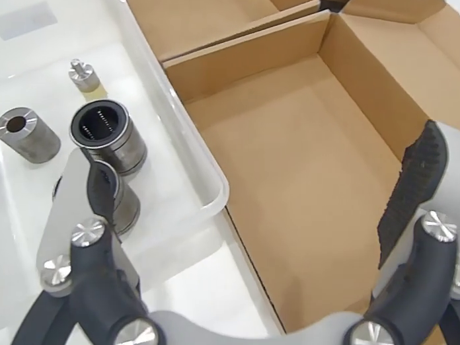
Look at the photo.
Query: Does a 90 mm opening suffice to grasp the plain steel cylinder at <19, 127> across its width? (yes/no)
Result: yes
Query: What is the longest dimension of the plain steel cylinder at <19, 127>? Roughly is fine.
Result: approx. 61 mm
